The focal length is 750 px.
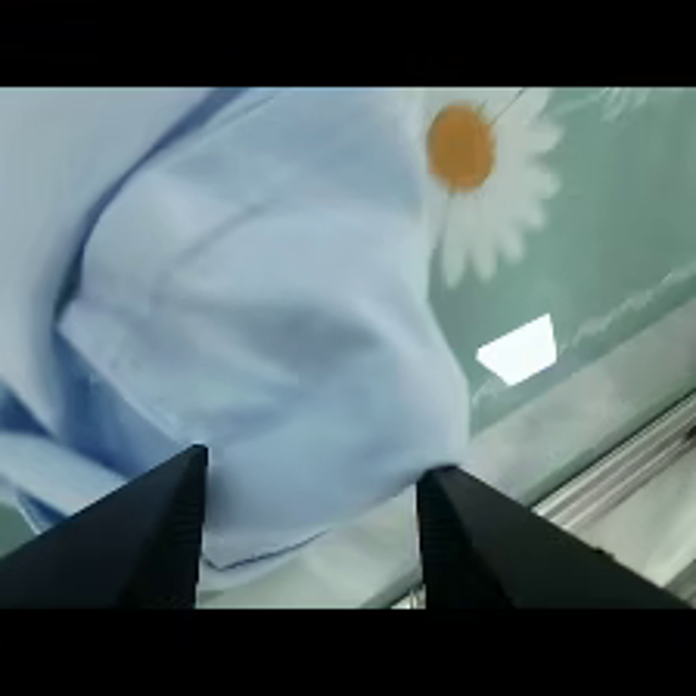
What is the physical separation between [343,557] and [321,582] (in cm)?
1.4

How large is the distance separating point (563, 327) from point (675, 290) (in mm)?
91

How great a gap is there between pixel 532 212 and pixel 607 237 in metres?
0.056

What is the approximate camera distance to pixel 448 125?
322 millimetres

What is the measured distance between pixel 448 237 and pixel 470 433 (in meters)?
0.093

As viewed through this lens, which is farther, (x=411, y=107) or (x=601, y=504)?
(x=601, y=504)

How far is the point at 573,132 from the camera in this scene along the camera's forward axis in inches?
14.22

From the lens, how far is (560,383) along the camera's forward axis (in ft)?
1.249

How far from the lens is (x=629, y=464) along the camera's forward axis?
1.308 feet

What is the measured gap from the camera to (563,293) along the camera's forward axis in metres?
0.372

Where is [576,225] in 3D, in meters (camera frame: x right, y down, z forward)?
(0.125, -0.067, 0.371)

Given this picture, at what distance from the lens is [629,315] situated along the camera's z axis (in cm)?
40.1

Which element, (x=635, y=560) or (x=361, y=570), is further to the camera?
(x=635, y=560)

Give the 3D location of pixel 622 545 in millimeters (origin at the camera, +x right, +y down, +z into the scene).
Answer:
(174, 108, 436)

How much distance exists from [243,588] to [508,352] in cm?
16.4

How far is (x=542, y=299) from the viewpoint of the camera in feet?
1.197

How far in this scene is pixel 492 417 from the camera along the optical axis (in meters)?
0.359

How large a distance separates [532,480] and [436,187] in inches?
6.21

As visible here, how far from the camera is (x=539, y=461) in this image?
14.96 inches

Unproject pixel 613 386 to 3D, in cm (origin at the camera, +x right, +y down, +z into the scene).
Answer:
(15.6, 1.4, 40.3)

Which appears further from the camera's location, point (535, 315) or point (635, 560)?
point (635, 560)
